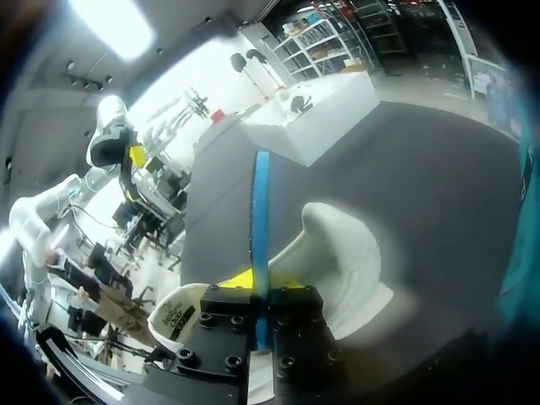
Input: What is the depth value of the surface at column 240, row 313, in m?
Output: 0.069 m or so.
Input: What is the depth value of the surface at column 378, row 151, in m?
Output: 0.254 m or so.
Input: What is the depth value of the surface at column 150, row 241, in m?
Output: 2.237 m or so.
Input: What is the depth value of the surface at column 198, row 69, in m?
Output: 3.173 m or so.
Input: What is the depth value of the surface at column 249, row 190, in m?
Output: 0.444 m or so.
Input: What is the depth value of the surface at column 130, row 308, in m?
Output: 1.374 m or so.
